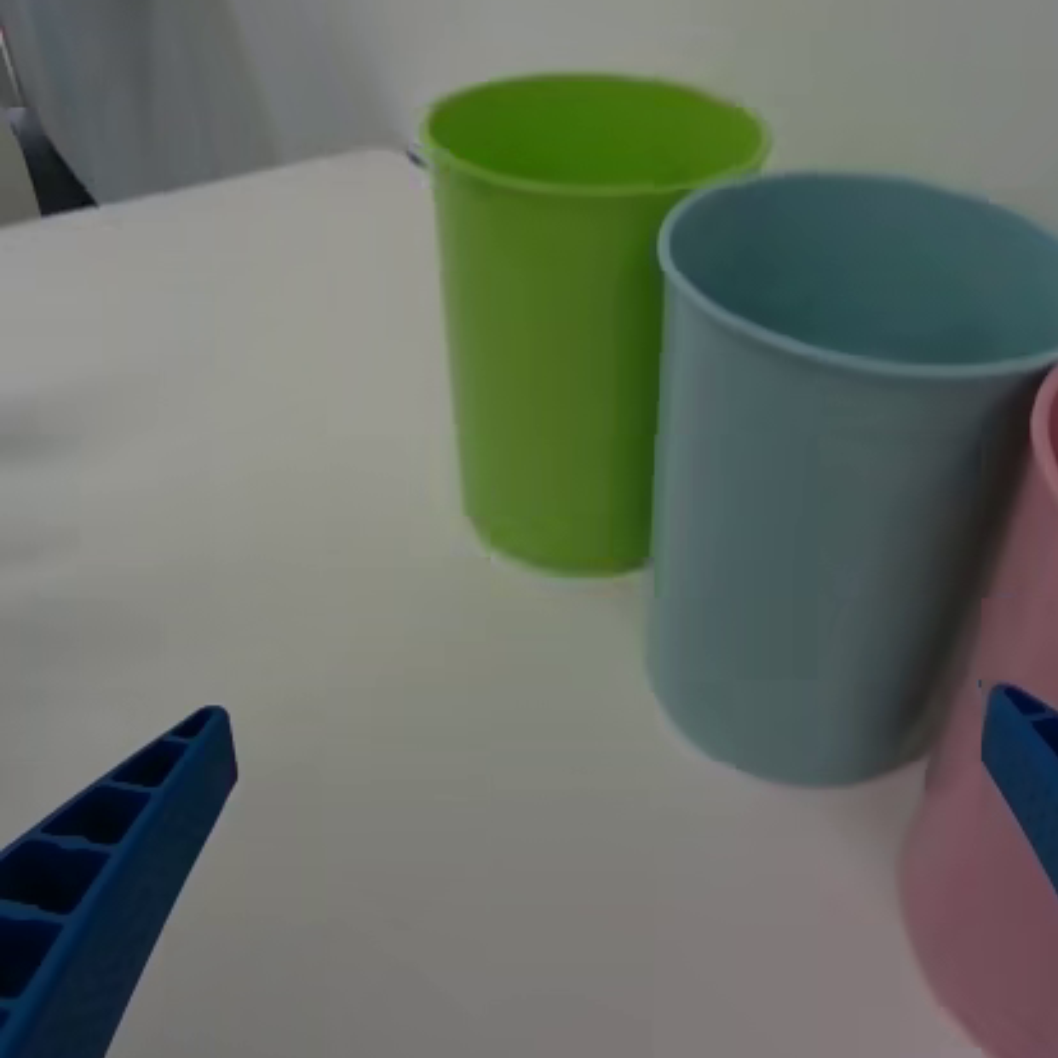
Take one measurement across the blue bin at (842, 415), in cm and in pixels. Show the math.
Real size ≈ 26.1 cm
Opposite edges: (869, 774), (885, 179)
Size in the image = √((885 − 869)² + (774 − 179)²) = 595 px
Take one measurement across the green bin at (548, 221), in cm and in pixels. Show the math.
Real size ≈ 26.0 cm
Opposite edges: (478, 532), (613, 76)
Size in the image = √((613 − 478)² + (532 − 76)²) = 476 px
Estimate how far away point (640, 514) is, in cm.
53.1
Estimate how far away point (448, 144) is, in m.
0.496
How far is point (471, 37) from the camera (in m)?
0.869
